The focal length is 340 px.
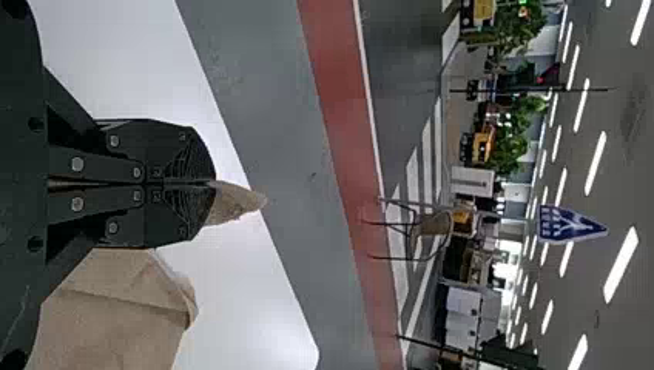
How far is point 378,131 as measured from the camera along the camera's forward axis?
3.525 meters

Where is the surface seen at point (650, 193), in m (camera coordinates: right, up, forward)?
(3.596, -0.110, 3.687)

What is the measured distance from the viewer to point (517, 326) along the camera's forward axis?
9.955m

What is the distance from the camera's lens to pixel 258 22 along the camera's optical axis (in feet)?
5.657

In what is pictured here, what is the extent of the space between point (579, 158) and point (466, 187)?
91.67 inches

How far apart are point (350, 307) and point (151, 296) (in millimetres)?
3191

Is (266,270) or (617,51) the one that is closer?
(266,270)

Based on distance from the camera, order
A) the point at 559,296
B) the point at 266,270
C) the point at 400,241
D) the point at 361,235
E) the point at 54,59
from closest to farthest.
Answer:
the point at 54,59, the point at 266,270, the point at 361,235, the point at 400,241, the point at 559,296

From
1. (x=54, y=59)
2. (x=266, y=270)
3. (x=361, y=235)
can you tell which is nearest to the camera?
(x=54, y=59)

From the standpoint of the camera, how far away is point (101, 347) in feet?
1.235

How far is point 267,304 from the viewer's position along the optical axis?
677mm

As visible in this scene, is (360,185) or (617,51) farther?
(617,51)

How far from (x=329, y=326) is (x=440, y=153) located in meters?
4.995

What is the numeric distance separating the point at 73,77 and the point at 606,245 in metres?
6.283

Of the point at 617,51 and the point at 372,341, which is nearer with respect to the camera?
the point at 372,341

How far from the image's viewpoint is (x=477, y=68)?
8.713 metres

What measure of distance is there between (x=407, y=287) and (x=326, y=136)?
3.959 meters

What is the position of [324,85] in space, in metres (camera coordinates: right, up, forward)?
(-0.018, 0.706, 2.402)

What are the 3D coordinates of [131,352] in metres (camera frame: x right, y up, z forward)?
(-0.239, -0.207, 0.405)

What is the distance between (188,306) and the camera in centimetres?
45.3

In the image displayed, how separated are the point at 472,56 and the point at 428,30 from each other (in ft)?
13.894

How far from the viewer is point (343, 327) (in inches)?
126.94

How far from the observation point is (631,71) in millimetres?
4707
